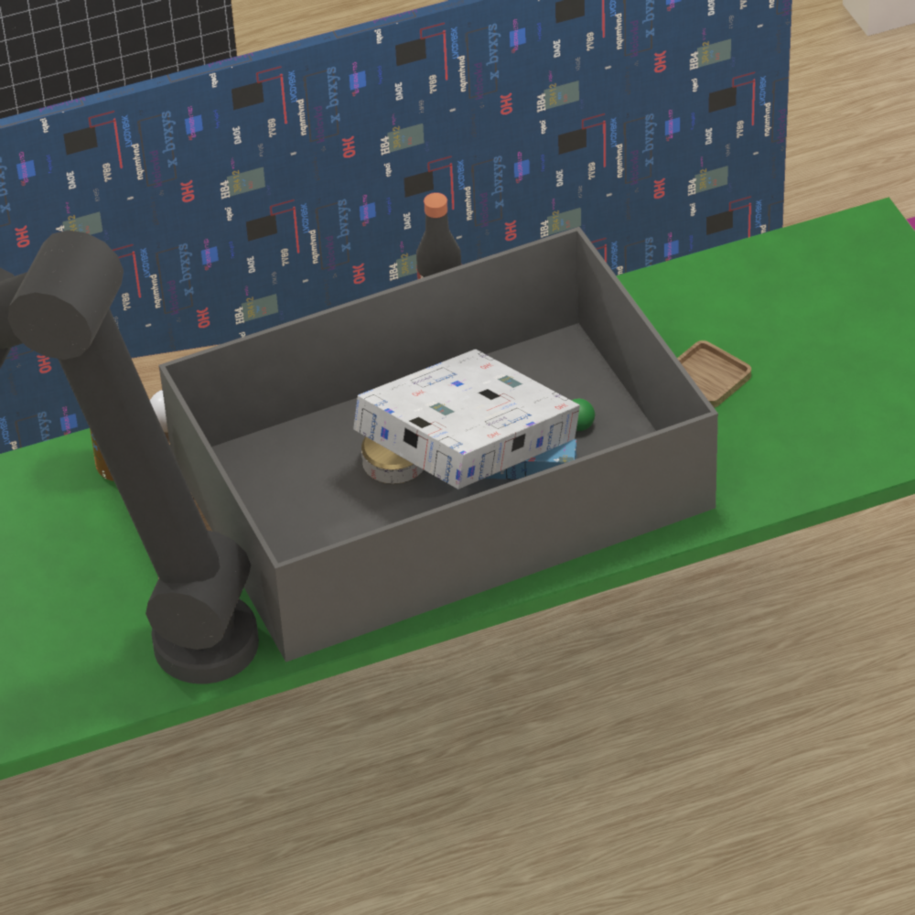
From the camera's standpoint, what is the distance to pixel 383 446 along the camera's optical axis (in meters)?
4.224

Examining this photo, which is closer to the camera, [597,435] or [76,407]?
[597,435]

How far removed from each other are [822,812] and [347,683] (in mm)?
789

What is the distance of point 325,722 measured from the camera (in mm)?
5223

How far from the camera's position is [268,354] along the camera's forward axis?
14.136 ft

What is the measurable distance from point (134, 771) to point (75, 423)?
611 millimetres

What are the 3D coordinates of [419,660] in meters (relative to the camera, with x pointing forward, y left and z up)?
(5.308, 0.061, -0.326)

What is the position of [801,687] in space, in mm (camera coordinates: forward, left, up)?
(5237, -544, -365)

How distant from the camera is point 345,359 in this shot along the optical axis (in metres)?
4.374

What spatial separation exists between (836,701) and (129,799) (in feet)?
3.675

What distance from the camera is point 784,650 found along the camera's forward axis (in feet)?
17.369

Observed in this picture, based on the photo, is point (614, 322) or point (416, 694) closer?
point (614, 322)

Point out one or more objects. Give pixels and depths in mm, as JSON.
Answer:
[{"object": "box", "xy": [466, 418], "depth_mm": 4211}]

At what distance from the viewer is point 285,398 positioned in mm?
4374

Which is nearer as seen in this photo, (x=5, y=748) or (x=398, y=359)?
(x=5, y=748)

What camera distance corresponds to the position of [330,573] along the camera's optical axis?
403.2 centimetres

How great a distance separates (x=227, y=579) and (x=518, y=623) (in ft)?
4.555

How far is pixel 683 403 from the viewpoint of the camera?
422.9 cm
